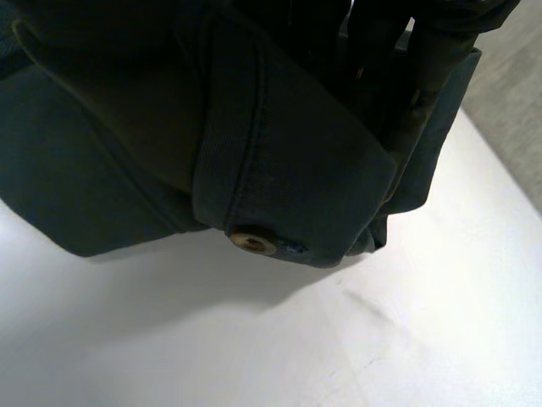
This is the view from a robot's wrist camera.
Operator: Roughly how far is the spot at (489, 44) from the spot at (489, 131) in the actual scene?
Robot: Best guess: 14.7 centimetres.
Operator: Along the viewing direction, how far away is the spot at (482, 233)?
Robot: Roughly 42.2 centimetres.
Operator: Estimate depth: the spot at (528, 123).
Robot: The spot at (528, 123) sits about 54.4 centimetres away.
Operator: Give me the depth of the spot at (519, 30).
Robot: It's about 53.6 centimetres away.
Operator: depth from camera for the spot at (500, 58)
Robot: Close to 56.0 centimetres.
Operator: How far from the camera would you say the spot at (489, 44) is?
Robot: It's 56.9 centimetres away.
